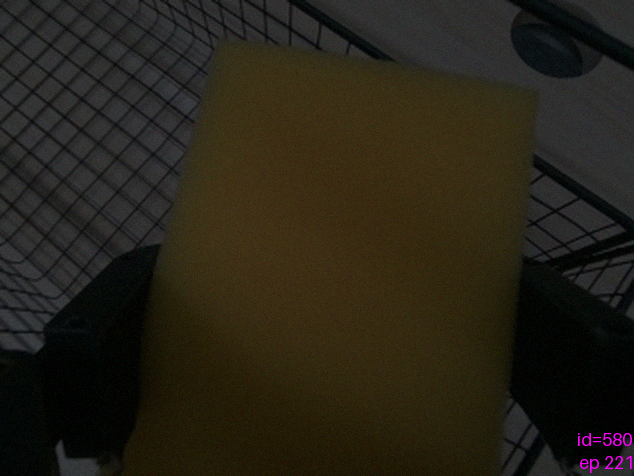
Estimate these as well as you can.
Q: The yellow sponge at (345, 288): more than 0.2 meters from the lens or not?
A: no
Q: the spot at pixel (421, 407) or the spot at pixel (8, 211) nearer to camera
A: spot at pixel (421, 407)
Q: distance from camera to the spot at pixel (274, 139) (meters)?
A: 0.081
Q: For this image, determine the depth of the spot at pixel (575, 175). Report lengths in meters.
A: 0.222
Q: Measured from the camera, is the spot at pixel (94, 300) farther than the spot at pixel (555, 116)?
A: no
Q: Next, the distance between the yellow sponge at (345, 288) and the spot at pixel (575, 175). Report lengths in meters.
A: 0.192
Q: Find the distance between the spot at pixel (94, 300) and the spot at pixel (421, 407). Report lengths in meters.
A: 0.059
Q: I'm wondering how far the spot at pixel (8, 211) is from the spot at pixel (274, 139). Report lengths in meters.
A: 0.187
